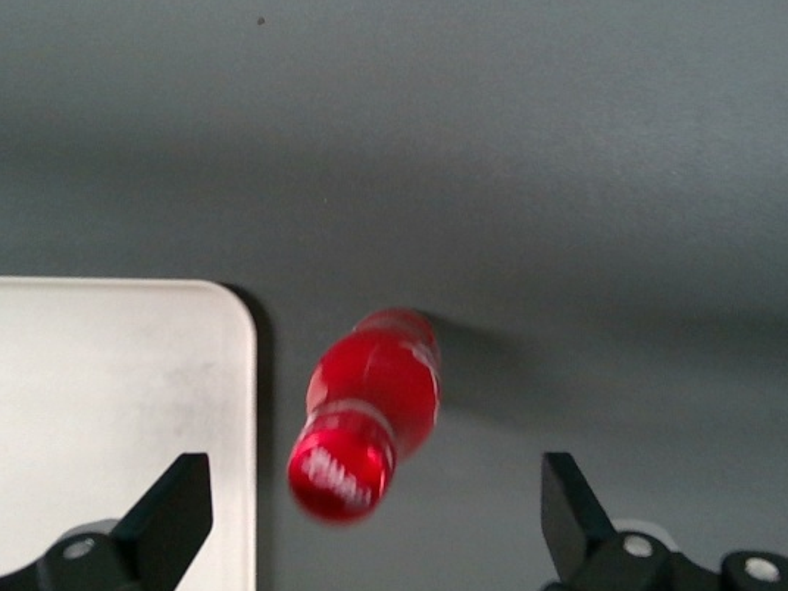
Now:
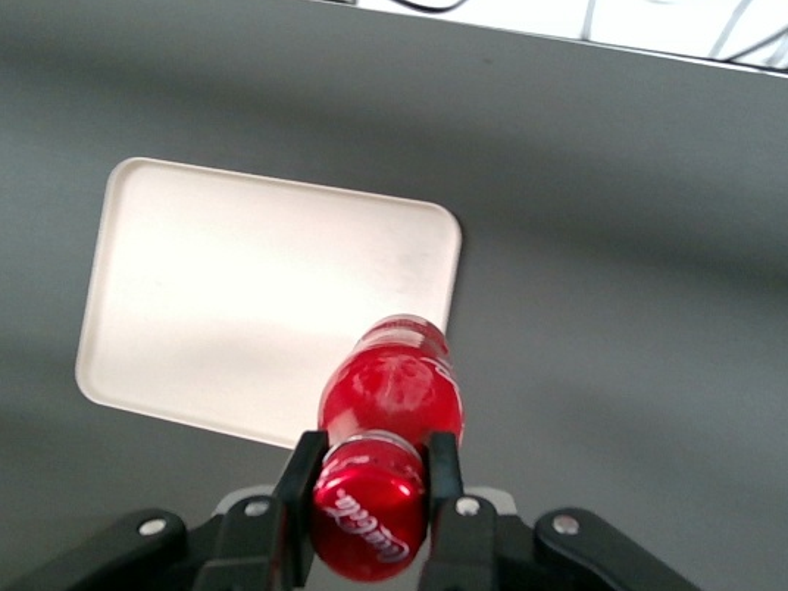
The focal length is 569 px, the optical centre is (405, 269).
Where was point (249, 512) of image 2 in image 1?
on the gripper
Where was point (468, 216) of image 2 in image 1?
[267, 291]
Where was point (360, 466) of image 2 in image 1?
moved
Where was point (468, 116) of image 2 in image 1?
[243, 121]
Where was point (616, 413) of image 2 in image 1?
hidden
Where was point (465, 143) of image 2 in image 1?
[245, 166]
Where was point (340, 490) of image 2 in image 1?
moved
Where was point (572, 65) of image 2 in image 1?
[403, 9]
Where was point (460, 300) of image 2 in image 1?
[279, 433]
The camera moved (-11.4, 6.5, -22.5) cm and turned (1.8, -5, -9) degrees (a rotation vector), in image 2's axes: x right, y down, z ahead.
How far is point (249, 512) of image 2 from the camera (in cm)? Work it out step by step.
Match in image 1: it moves with the camera, so can't triangulate
Estimated depth ≈ 10.7 cm
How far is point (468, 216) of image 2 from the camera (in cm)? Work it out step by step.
Match in image 1: (267, 291)
Lens distortion: small
Corrected for the turn = (267, 291) rotated by (-1.8, 5, 9) degrees = (315, 291)
Disparity in x = 315 − 468 = -153 px
Pixels from centre = 315 − 405 = -90 px
Depth = (focal length × move right − pixels from centre × move ahead) / disparity = (569 × (-11.4) − (-90) × (-22.5)) / (-153) = (-6486.6 − 2025) / (-153) = -8511.6 / (-153) = 55.6 cm
